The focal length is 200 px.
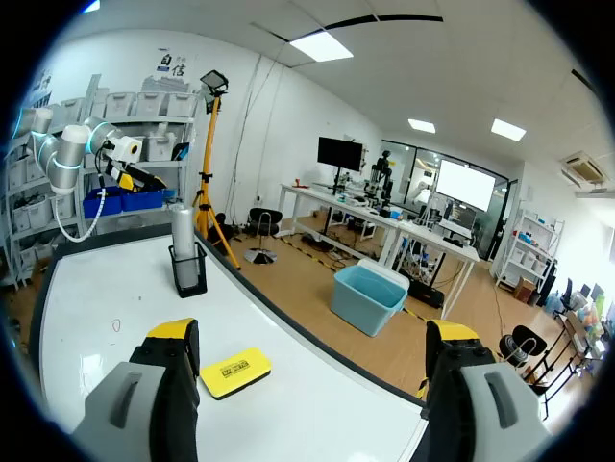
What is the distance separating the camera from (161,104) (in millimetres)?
1157

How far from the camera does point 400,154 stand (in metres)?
5.125

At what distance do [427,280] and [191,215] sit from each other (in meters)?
2.708

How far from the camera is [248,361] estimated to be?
25.5 centimetres

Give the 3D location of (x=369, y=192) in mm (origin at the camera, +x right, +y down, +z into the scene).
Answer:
(911, -682, 3114)

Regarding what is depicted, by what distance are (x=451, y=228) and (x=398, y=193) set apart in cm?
418.0

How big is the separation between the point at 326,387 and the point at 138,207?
1.925m

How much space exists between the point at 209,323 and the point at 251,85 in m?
2.980

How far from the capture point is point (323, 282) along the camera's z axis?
1.987m

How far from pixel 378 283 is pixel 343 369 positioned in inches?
55.82

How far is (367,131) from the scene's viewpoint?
15.503 feet

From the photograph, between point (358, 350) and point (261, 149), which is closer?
point (358, 350)

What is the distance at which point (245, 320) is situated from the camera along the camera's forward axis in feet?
1.213

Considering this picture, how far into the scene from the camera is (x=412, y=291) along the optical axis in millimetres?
1988

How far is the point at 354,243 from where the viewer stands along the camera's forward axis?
10.481ft

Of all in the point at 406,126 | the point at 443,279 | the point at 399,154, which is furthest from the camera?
the point at 399,154

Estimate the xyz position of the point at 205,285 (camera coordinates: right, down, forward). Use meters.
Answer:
(-0.245, 0.113, 0.406)

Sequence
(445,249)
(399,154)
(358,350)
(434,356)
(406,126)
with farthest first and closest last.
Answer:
(399,154)
(406,126)
(445,249)
(358,350)
(434,356)

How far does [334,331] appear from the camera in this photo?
1.391m

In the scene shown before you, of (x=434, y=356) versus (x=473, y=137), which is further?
(x=473, y=137)

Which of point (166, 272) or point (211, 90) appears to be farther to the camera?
point (211, 90)

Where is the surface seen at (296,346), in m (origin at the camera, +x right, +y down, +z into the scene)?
(-0.030, 0.205, 0.334)

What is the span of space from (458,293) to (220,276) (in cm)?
176.2
